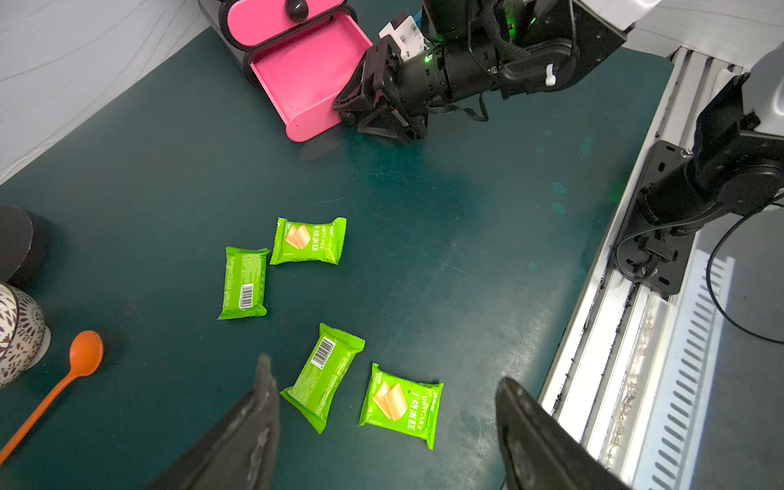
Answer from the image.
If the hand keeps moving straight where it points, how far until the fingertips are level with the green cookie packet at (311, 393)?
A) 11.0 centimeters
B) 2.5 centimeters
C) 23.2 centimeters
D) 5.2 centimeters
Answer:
A
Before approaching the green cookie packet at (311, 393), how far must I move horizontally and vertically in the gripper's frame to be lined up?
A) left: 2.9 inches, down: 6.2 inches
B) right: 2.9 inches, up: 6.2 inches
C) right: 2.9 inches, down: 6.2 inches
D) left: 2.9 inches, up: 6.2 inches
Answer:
A
